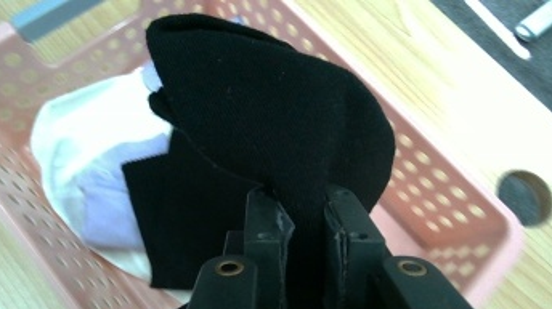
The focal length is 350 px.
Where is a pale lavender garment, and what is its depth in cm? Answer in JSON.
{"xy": [108, 232], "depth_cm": 23.1}
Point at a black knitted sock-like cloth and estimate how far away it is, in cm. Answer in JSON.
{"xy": [276, 116], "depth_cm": 9.8}
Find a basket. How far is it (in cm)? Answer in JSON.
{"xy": [443, 220], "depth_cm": 24.0}
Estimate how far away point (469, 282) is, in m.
0.19
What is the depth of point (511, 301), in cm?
26.8
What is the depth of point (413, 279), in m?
0.07
